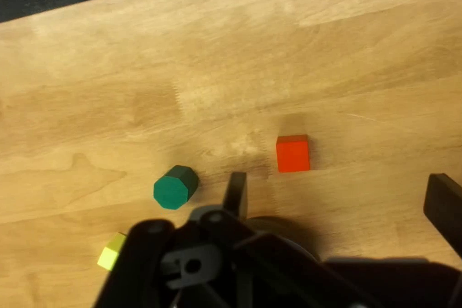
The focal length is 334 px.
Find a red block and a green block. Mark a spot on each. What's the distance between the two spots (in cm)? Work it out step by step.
Red block: at (292, 154), depth ~ 34.0 cm
Green block: at (172, 191), depth ~ 35.3 cm
Difference in the image plane ~ 13.3 cm
Depth difference = 35.3 - 34.0 = 1.3 cm
Distance = sqrt(difference in the image plane**2 + depth difference**2) = sqrt(13.3**2 + 1.3**2) = 13.4 cm
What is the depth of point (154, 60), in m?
0.355
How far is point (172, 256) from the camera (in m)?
0.104
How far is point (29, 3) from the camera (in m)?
1.205
